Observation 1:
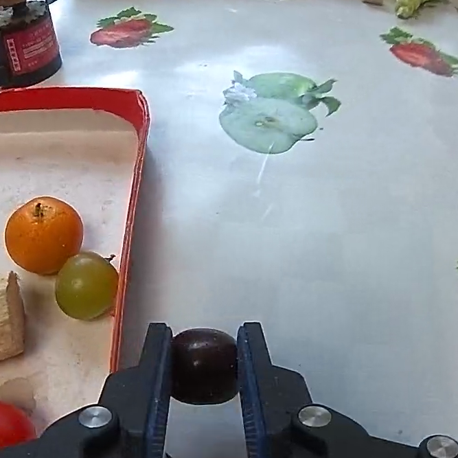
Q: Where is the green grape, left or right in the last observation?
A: left
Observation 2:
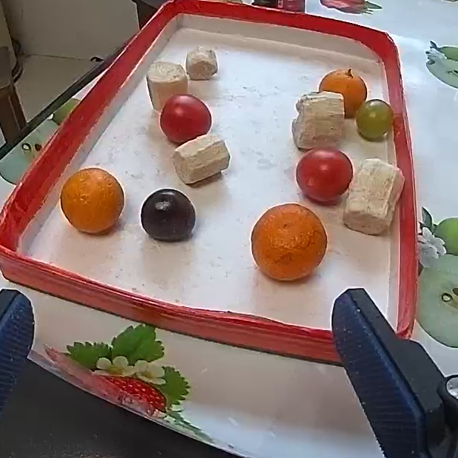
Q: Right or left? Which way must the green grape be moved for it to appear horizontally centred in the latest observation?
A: left
